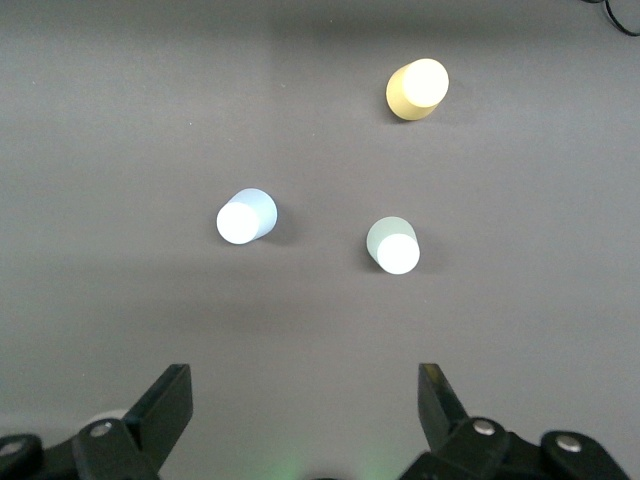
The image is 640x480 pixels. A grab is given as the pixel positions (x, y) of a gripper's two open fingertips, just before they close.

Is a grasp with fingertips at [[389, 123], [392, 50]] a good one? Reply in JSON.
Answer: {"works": false, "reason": "slips"}

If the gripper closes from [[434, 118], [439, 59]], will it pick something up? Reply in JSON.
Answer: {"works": true}

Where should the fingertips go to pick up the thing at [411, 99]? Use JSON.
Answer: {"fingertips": [[396, 64], [434, 115]]}

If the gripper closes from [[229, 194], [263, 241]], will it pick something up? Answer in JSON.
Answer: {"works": true}

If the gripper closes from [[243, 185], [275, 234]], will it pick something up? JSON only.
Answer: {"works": false, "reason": "slips"}

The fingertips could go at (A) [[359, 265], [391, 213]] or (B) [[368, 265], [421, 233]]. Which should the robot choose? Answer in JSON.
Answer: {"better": "B", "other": "slips"}

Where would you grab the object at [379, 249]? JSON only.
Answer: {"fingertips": [[369, 261], [417, 232]]}

